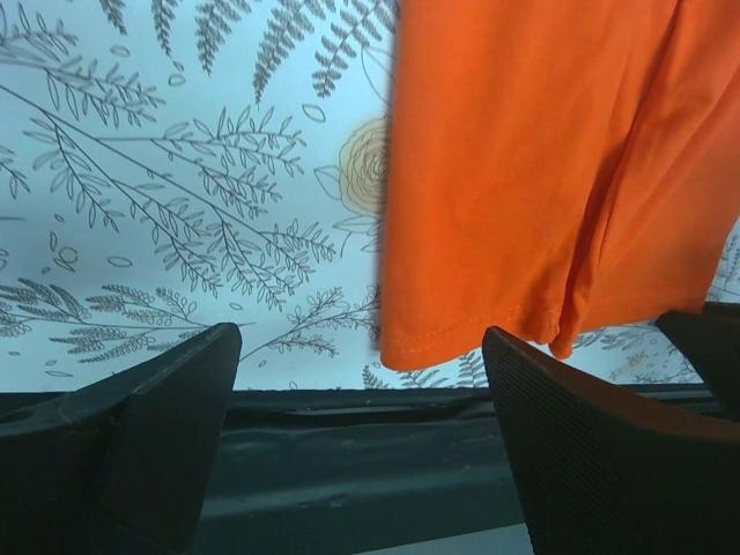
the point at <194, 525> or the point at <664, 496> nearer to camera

The point at <664, 496>.

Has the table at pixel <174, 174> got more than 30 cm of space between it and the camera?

No.

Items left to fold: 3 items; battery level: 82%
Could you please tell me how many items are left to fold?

3 items

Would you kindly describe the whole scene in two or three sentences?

A bright orange piece of fabric lies on a pale surface printed with line drawings of leaves, branches and a flower. Dark gripper fingers reach in from the lower part of the view. Below the printed surface there is a dark edge.

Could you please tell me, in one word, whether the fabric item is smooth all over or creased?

Creased

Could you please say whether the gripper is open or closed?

It is open.

